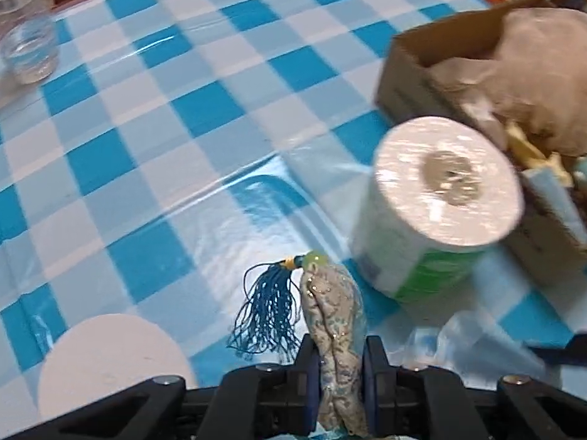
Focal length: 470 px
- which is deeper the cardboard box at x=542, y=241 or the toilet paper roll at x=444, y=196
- the cardboard box
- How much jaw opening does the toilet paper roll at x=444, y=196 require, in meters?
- 0.090 m
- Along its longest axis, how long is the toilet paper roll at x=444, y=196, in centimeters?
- 13.3 cm
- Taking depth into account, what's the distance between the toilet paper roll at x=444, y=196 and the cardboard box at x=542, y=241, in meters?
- 0.119 m
